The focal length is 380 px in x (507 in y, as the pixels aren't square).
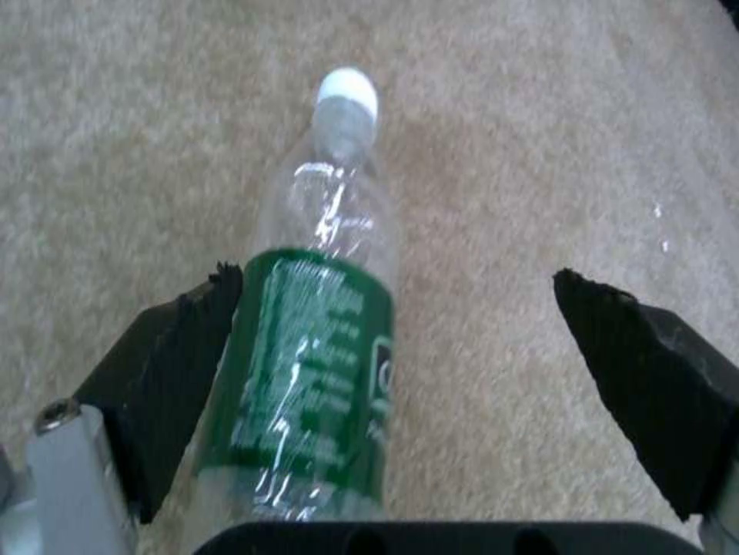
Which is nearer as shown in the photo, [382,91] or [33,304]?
[33,304]

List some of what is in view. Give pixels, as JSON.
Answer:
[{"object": "small clear bottle", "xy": [316, 338]}]

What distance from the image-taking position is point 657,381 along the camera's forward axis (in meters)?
0.08

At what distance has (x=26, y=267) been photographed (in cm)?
14.8

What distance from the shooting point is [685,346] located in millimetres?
82

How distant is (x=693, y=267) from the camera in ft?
1.00

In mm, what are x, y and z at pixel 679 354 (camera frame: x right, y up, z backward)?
(66, -12, -79)

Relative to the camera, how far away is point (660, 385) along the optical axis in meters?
0.08

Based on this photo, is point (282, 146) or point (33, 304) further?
point (282, 146)

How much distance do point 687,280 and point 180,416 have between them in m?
0.36

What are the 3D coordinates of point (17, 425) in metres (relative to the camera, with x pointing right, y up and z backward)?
(-0.126, -0.039, -0.132)

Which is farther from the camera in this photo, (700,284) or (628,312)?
(700,284)

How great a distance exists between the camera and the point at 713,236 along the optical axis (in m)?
0.34

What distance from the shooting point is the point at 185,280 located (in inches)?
6.57

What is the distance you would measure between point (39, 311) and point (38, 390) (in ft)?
0.08

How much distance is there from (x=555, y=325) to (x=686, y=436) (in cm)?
16.3

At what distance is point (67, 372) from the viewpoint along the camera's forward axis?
0.14 meters

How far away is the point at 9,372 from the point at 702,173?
52.4cm
